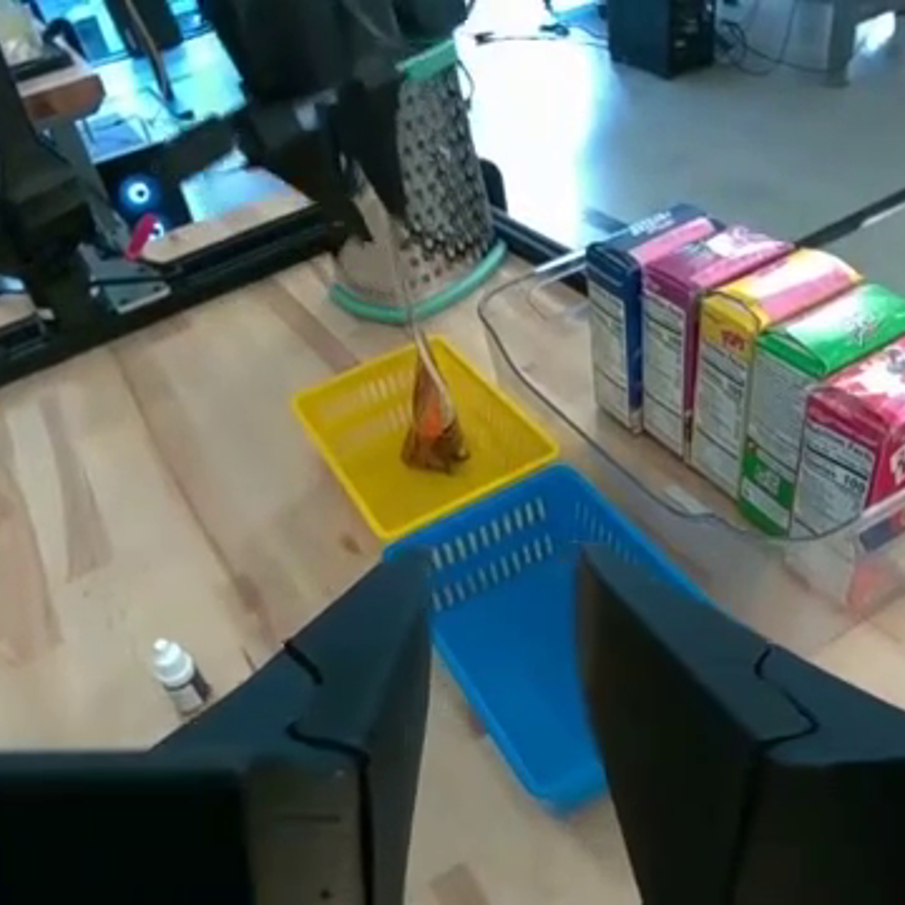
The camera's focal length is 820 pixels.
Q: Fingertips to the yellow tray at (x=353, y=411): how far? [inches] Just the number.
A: 17
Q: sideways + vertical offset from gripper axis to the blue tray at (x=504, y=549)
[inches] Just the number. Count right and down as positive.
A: 1, 6
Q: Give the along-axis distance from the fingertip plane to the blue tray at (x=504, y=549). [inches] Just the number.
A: 12
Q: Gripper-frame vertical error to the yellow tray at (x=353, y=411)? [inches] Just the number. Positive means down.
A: 4
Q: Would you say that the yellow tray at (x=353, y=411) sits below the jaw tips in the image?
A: no
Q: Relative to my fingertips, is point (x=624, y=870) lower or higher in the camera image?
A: lower
